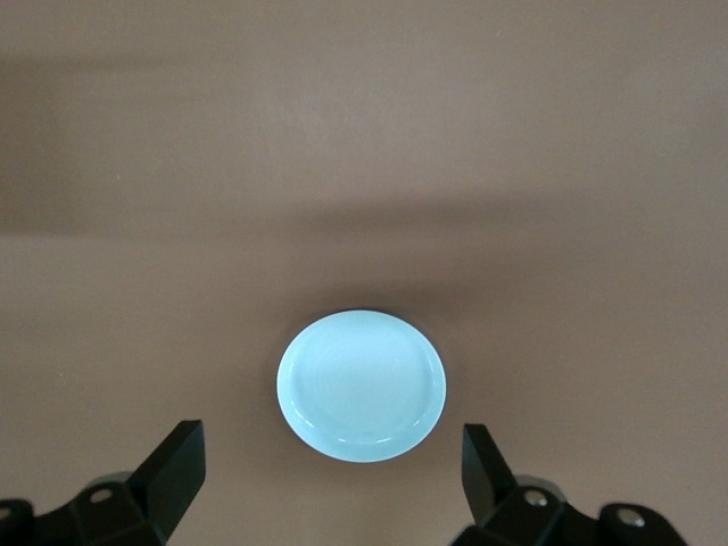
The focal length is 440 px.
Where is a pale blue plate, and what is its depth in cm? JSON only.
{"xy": [360, 375], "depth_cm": 49.0}
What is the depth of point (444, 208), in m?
0.44
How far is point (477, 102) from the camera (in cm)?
41.8
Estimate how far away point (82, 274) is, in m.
0.47
